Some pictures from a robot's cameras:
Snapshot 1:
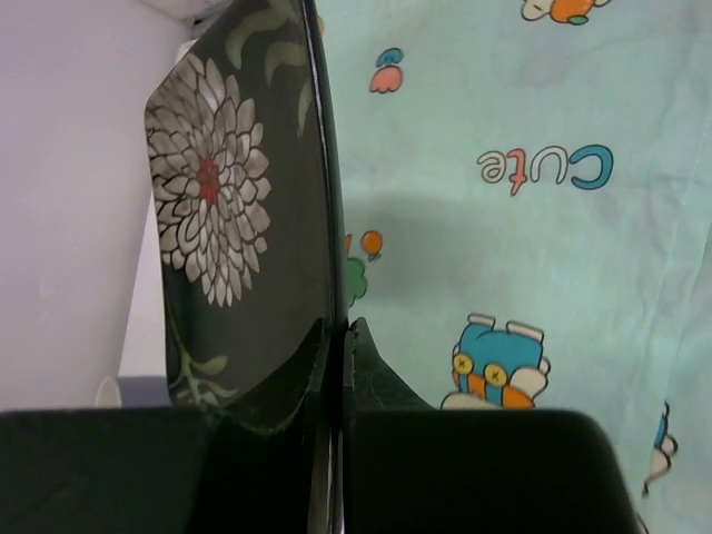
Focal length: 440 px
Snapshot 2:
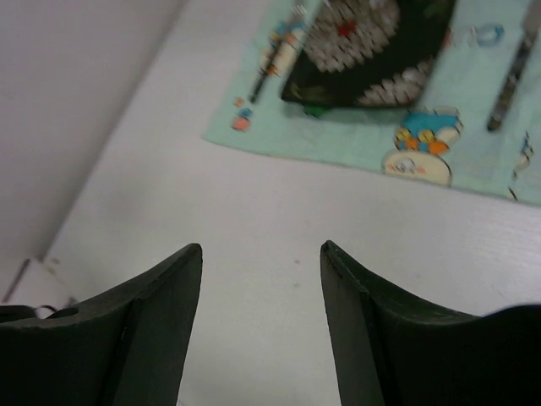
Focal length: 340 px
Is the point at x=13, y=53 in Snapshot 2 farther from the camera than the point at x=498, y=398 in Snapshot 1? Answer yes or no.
Yes.
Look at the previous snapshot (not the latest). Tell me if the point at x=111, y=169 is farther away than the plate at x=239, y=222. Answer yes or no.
Yes.
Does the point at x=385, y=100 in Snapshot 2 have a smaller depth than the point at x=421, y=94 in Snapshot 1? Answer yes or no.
No.
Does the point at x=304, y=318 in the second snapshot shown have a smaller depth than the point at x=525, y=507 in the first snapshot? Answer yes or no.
No.
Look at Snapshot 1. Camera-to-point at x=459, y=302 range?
~0.297 m.
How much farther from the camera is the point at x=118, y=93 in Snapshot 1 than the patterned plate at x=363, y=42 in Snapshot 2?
0.206 m.
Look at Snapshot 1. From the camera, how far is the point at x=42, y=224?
~0.622 m.
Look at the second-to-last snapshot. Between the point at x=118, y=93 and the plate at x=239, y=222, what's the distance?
~0.587 m.
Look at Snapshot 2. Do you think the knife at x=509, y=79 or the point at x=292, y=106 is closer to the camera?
The knife at x=509, y=79.
